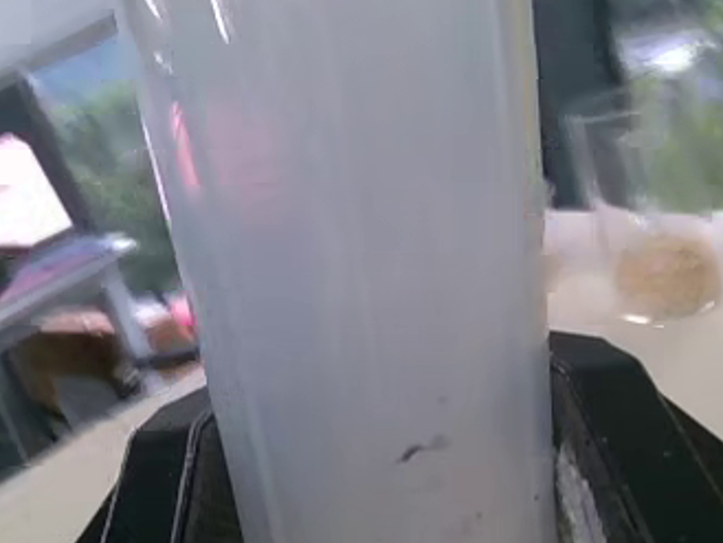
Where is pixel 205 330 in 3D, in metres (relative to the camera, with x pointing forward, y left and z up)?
(0.075, 0.014, -0.005)

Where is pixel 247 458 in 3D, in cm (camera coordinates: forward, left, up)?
(7.5, 1.0, -1.6)

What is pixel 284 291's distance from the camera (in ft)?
0.23

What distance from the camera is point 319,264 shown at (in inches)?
2.76

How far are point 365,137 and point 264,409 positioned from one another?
24 mm

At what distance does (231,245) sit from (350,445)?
0.063ft

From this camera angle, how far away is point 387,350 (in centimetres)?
7.1

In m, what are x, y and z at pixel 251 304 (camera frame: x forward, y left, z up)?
(0.071, 0.009, -0.003)

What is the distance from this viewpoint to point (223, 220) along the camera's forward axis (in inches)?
2.78

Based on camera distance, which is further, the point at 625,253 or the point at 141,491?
the point at 625,253

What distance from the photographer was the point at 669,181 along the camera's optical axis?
18.45 inches

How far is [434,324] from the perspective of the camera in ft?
0.23

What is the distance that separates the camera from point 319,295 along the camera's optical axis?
70mm

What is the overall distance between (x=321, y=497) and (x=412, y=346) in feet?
0.05

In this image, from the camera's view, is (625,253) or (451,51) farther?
(625,253)

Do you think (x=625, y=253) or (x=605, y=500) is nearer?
(x=605, y=500)

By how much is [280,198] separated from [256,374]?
0.01 metres

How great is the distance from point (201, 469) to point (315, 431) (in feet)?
0.03

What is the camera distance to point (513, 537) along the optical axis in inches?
3.04

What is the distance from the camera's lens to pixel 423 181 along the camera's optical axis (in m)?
0.07

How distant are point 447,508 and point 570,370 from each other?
1.6cm
